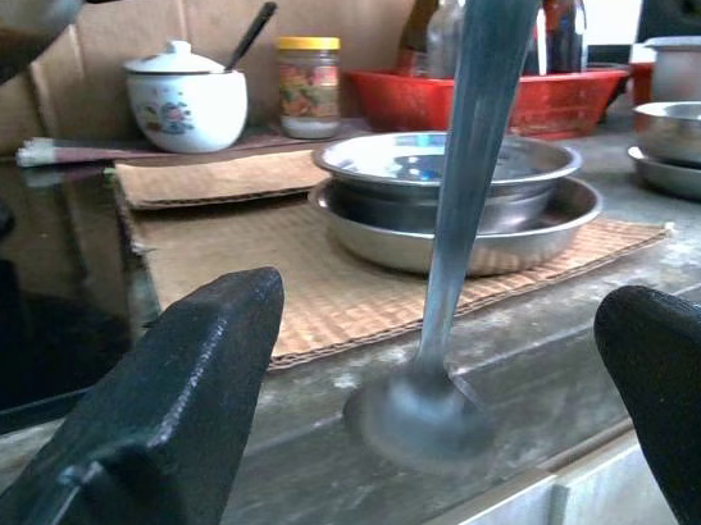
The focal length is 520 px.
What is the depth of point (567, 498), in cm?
28.1
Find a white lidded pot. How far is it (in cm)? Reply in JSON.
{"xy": [185, 104], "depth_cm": 53.2}
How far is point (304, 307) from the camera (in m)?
0.238
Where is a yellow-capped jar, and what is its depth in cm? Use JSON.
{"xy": [309, 82], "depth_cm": 62.2}
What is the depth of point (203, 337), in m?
0.068
